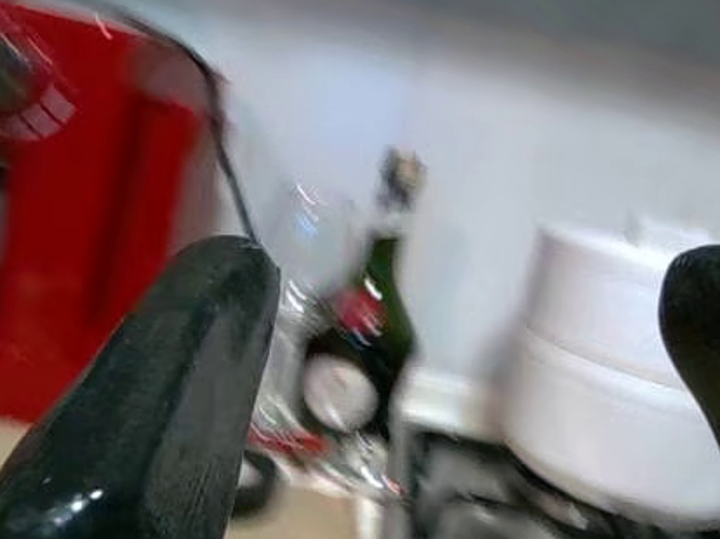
Q: Where along the depth axis is point (9, 313), counting from the camera (metres)?
A: 0.503 metres
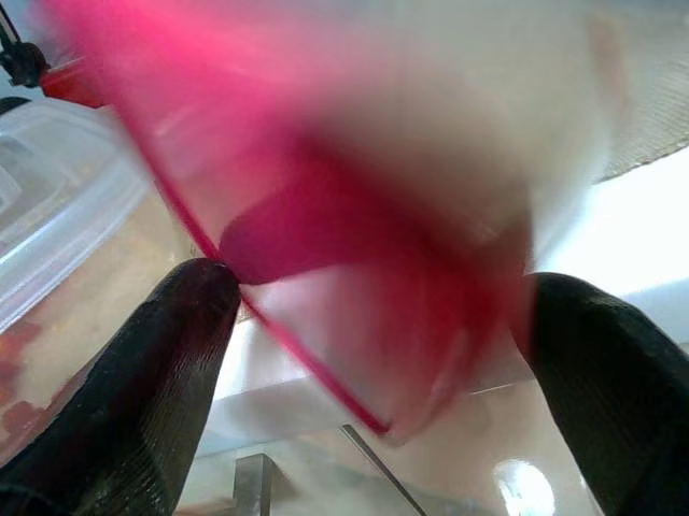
Q: Where along the depth axis is point (171, 286), counting from the camera (metres)?
A: 0.080 metres
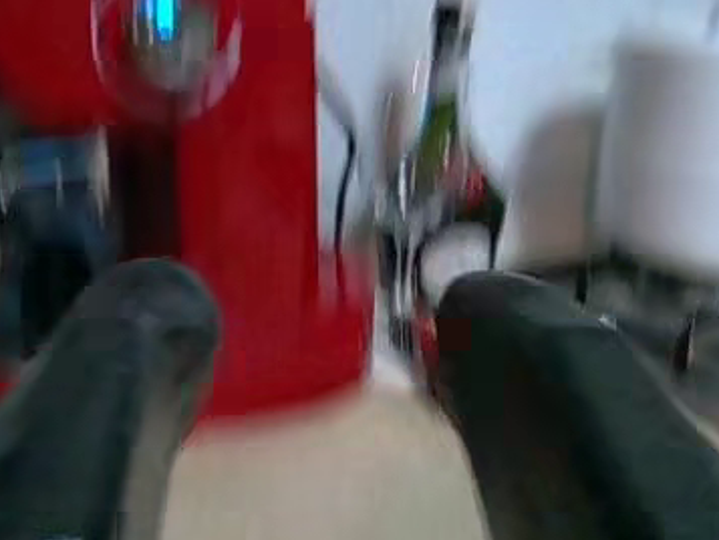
Q: Where along the depth axis is point (109, 339), counting from the camera (metres)?
A: 0.074 metres
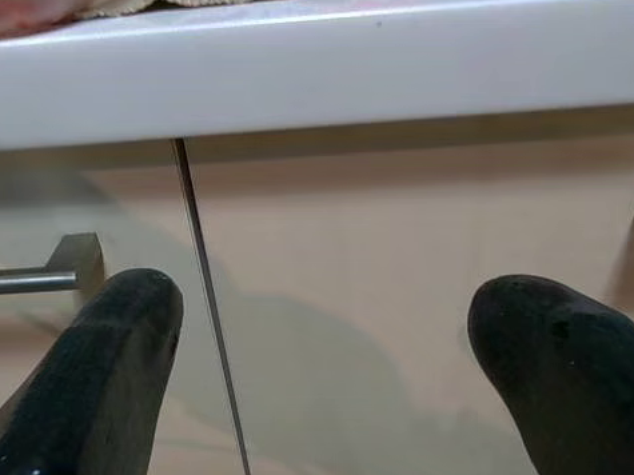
Q: Where along the depth axis is point (120, 376), counting from the camera (metres)?
A: 0.068 metres
